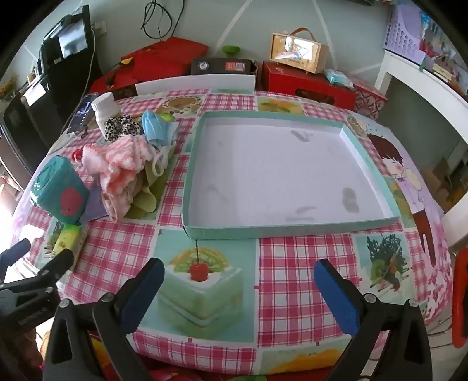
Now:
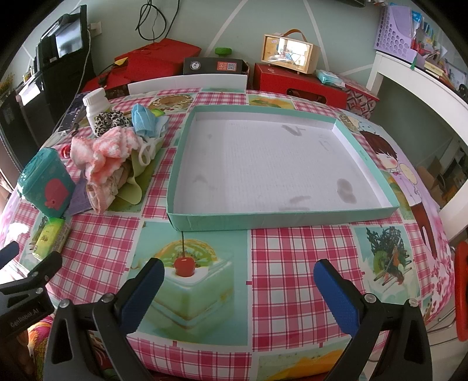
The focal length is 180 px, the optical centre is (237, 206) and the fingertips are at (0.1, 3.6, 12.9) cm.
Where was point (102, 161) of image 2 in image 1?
[117, 173]
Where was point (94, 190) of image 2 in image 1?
[110, 200]
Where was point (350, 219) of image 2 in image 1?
[352, 228]
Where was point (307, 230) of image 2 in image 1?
[310, 238]
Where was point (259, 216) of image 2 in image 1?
[267, 228]
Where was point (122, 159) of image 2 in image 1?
[136, 171]
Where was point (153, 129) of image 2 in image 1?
[164, 137]
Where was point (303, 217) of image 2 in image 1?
[308, 227]
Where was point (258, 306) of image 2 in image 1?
[264, 308]
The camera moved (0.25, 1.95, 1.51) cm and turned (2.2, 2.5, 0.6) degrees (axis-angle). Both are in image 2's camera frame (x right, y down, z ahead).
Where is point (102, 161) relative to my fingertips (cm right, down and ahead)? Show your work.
Same point in image 1: (117, 173)
Lens distortion: too large to triangulate
Depth by eye ≈ 15.4 cm
Right of the camera ≈ -15.0 cm
Down from the camera ≈ -5.0 cm
From the fingertips = (right, down, depth) - fingertips = (-15.0, -5.0, 15.4) - (0.1, 3.6, 12.9) = (-15.1, -8.6, 2.5) cm
Between the fingers? no
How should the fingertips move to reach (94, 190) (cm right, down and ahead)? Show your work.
Same point in image 1: (110, 200)
Lens distortion: too large to triangulate
Depth by eye ≈ 16.6 cm
Right of the camera ≈ -17.3 cm
Down from the camera ≈ -1.9 cm
From the fingertips = (right, down, depth) - fingertips = (-17.3, -1.9, 16.6) - (0.1, 3.6, 12.9) = (-17.4, -5.5, 3.7) cm
Between the fingers? no
